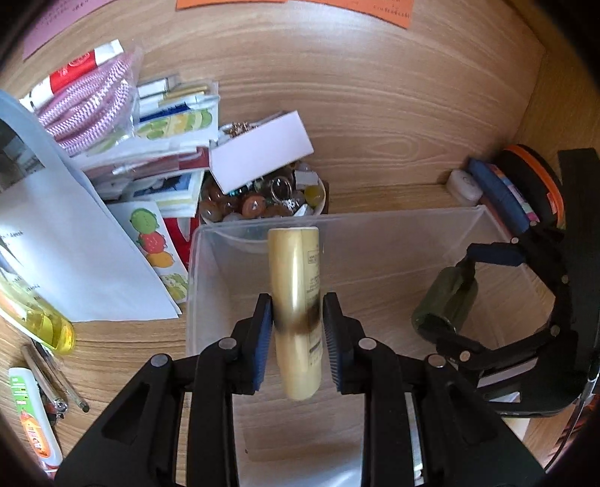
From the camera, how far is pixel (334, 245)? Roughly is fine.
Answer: 18cm, roughly.
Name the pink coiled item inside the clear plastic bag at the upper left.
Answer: A pink cord or rope
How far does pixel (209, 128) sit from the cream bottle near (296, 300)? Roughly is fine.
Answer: Around 10cm, point to point.
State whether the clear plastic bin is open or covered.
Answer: Open
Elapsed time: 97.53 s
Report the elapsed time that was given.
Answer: The elapsed time is 97.53 s.
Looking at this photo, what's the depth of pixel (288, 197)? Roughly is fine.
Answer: Looks like 18cm.
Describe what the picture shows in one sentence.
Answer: Black gripper jaws hold a shiny gold cylindrical container above a clear plastic bin on a wooden surface, with another black gripper holding a dark green item at the right and assorted small items around.
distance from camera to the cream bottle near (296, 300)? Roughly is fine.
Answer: Roughly 10cm.
